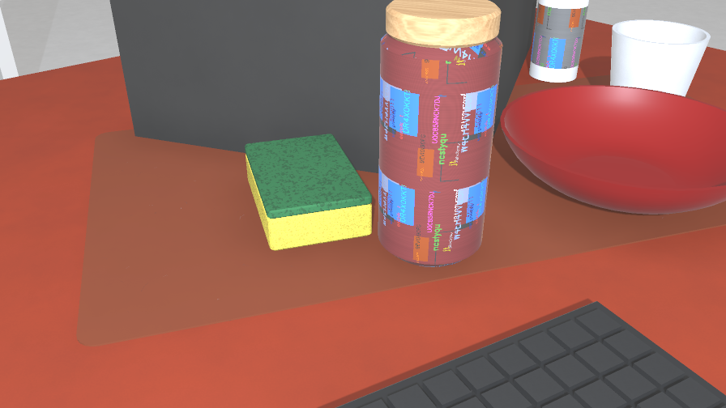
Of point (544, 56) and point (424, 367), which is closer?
point (424, 367)

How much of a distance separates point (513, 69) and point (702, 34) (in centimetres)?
16.7

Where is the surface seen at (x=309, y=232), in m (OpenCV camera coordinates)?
(-0.035, 0.019, 0.426)

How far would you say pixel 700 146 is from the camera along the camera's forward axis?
52.1 cm

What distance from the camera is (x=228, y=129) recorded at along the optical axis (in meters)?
0.549

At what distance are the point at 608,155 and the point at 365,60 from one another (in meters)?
0.218

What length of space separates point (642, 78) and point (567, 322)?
1.017 feet

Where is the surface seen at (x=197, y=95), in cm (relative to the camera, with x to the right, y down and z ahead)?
(-13.6, -8.9, 54.3)

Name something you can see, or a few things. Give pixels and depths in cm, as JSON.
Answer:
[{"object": "jar", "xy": [437, 127], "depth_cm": 35.9}, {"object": "cup", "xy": [656, 57], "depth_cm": 55.0}, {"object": "sponge", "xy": [307, 192], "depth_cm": 43.2}, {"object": "bowl", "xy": [621, 146], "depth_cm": 55.0}]

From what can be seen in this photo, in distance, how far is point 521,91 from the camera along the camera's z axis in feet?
2.234

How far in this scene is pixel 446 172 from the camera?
37.2 centimetres

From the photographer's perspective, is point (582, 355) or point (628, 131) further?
point (628, 131)

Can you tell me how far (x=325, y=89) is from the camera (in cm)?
50.2

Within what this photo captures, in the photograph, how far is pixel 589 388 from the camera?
0.991 feet

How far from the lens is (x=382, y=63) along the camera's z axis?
0.369 m

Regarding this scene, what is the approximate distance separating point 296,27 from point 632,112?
291mm

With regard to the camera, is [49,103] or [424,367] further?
[49,103]

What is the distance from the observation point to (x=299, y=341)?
35.5cm
